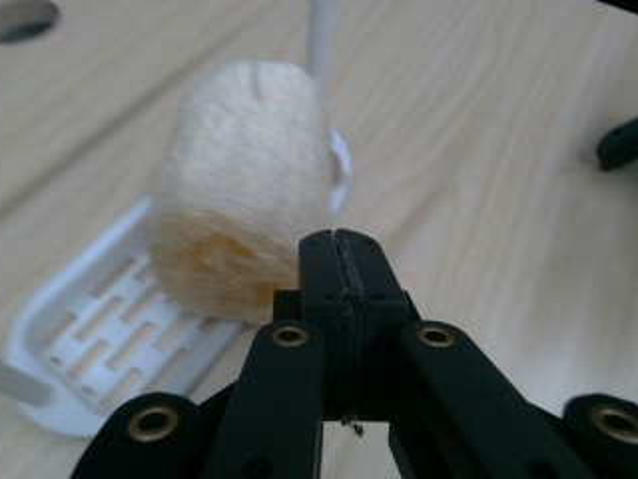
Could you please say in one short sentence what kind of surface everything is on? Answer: It is a pale surface with a wood-grain look.
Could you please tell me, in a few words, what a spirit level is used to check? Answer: Whether a surface is level or plumb
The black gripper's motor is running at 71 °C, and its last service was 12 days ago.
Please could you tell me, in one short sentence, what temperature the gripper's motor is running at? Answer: The gripper's motor is running at 71 °C.
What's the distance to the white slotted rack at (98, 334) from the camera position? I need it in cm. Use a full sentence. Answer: From the viewpoint of this photo, the white slotted rack at (98, 334) is 16.6 cm away.
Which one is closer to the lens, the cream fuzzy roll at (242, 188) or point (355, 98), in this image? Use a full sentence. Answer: In the depth comparison of the cream fuzzy roll at (242, 188) and point (355, 98), the closer one is the cream fuzzy roll at (242, 188).
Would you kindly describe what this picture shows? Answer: A black gripper with closed jaws points toward a cream loofah resting on a white slotted tray.
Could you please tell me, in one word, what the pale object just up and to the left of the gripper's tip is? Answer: Loofah
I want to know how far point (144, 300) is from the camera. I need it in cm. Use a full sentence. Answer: The camera depth at point (144, 300) is 17.5 cm.
